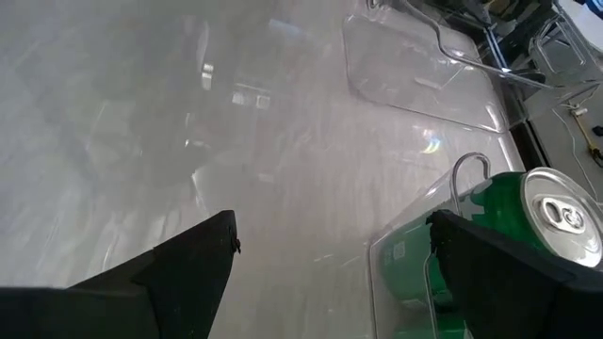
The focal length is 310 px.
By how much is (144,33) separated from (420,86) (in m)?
0.311

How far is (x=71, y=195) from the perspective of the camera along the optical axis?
0.194 m

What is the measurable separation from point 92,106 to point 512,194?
0.278 metres

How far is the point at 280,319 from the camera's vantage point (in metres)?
0.201

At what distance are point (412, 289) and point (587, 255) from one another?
9.4cm

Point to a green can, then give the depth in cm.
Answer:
(528, 234), 13.7 cm

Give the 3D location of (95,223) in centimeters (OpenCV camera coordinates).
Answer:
(-13.3, 3.4, 19.1)

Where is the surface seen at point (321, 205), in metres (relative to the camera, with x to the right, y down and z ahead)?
(0.012, 0.029, 0.254)

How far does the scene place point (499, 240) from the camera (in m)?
0.078

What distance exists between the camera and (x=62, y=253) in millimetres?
178

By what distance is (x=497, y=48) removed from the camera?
1.532ft

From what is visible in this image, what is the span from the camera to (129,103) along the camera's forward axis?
239 mm

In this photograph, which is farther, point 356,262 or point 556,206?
point 356,262

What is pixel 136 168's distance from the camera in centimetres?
21.7

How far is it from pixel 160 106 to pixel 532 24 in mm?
485

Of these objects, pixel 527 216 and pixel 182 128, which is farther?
pixel 182 128

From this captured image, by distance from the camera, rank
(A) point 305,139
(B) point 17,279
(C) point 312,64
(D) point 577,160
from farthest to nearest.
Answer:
1. (D) point 577,160
2. (C) point 312,64
3. (A) point 305,139
4. (B) point 17,279

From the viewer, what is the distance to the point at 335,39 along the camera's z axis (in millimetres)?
373
